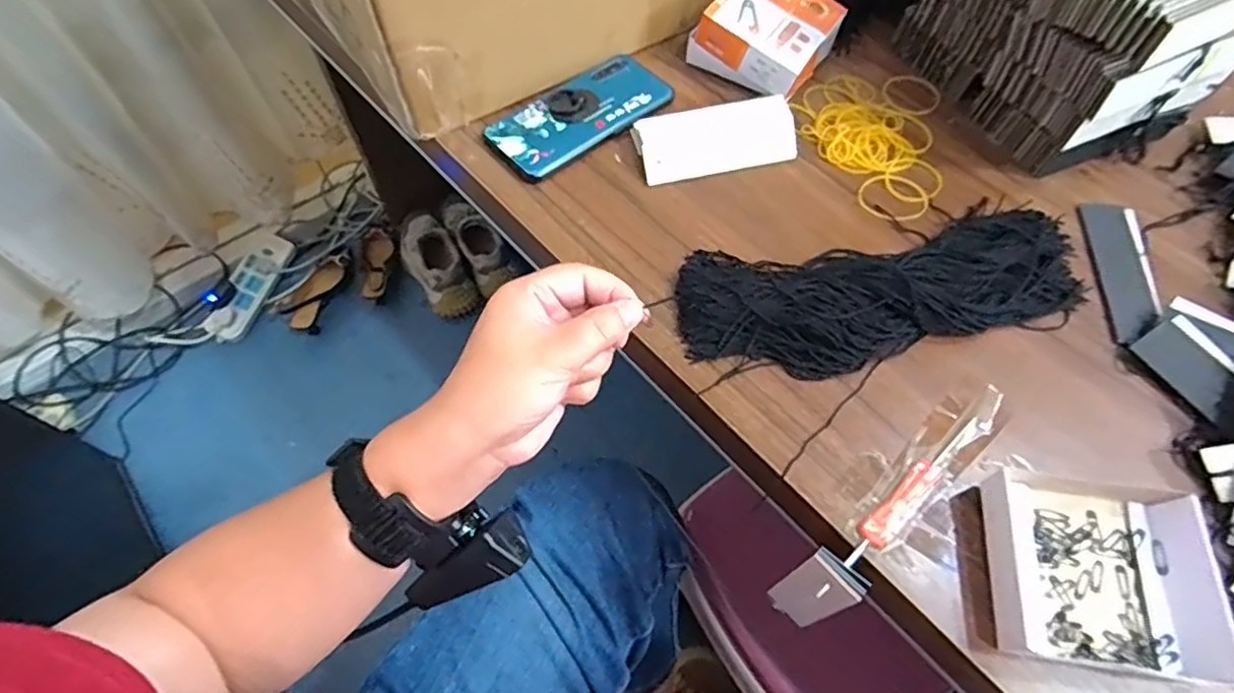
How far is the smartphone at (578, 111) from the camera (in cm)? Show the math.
Edge pixels: (503, 158), (653, 73)
Physical size across the line of sight ≈ 14.7 cm
Apparent size = √((653 − 503)² + (158 − 73)²) = 172 px
Focal length ≈ 630 px
Distance from the camera = focal length × physical size ÷ apparent size = 630 × 14.7 ÷ 172 = 53.8 cm
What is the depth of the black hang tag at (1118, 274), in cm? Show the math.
Edge pixels: (1098, 203), (1137, 339)
Physical size across the line of sight ≈ 10.3 cm
Apparent size = √((1137 − 1098)² + (339 − 203)²) = 141 px
Distance from the camera = focal length × physical size ÷ apparent size = 630 × 10.3 ÷ 141 = 46.0 cm
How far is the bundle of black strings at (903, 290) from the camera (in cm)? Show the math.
Edge pixels: (676, 332), (1071, 270)
Physical size across the line of sight ≈ 27.9 cm
Apparent size = √((1071 − 676)² + (332 − 270)²) = 400 px
Distance from the camera = focal length × physical size ÷ apparent size = 630 × 27.9 ÷ 400 = 43.9 cm
